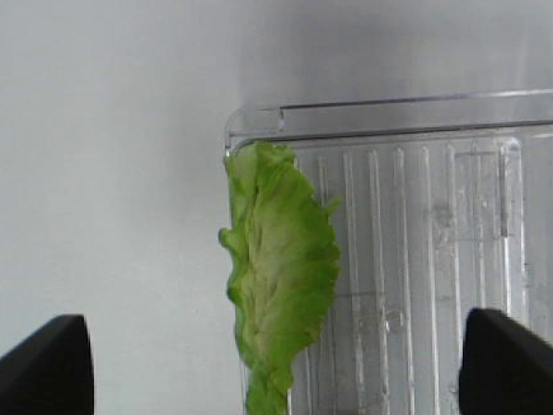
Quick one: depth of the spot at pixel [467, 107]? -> From the lens, the spot at pixel [467, 107] is about 27.3 cm away.
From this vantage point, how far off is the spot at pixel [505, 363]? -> Seen from the camera, the spot at pixel [505, 363] lies at a depth of 10.2 cm.
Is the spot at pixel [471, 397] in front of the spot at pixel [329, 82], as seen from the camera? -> Yep.
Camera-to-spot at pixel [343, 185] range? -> The camera sees the spot at pixel [343, 185] at a depth of 27.5 cm.
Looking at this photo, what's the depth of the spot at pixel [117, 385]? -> From the lens, the spot at pixel [117, 385] is about 28.0 cm away.
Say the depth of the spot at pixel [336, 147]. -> The z-distance from the camera to the spot at pixel [336, 147] is 27.2 cm.
